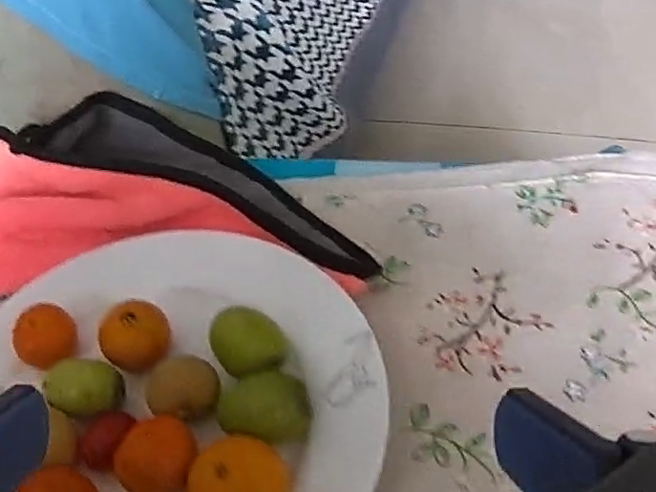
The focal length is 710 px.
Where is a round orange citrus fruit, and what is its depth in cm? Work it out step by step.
Pixel: (134, 332)
Opposite edges: (109, 360), (160, 310)
Span in pixels = sqrt((160 - 109)**2 + (360 - 310)**2) = 71 px
Actual span ~ 3.0 cm
Distance from the camera = focal length * actual span / span in pixels = 710 * 3.0 / 71 = 30.0 cm
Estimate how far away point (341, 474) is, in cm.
24.0
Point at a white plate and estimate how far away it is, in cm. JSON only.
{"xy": [192, 276], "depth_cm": 33.1}
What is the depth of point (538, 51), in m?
0.976
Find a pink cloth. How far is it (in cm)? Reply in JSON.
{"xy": [28, 216], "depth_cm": 35.8}
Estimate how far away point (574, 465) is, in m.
0.097
